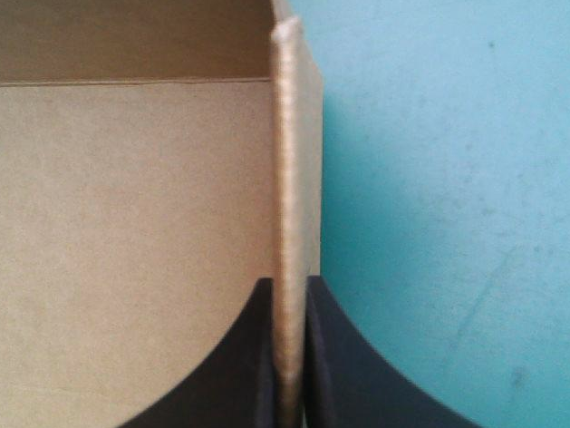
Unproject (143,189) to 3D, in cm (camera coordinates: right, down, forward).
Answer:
(-6.7, -1.2, 21.2)

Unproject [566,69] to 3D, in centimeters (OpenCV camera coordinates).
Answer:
(11.6, -6.0, 18.4)

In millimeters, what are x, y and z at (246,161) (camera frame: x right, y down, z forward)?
(-17, -24, 201)

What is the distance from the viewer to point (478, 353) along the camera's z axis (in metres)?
0.208

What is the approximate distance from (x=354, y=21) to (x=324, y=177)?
70mm

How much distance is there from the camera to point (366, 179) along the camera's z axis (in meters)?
0.206

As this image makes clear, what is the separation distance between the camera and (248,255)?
0.684 ft

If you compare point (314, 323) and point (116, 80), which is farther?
point (116, 80)

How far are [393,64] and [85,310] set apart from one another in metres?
0.189

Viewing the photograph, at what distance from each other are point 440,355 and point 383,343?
26 millimetres

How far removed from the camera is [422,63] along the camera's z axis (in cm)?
19.4

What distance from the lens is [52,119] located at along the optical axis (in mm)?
215

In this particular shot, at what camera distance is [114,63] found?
0.176 metres

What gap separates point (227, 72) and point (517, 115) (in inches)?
4.89

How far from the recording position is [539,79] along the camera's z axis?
0.187m

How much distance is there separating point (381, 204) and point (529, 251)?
6.6cm

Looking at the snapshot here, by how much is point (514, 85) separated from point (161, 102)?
0.505 ft

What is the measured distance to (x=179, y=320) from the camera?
0.220 m

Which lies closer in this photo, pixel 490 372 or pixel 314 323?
pixel 314 323

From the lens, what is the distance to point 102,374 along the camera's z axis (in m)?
0.232

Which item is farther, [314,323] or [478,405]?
[478,405]
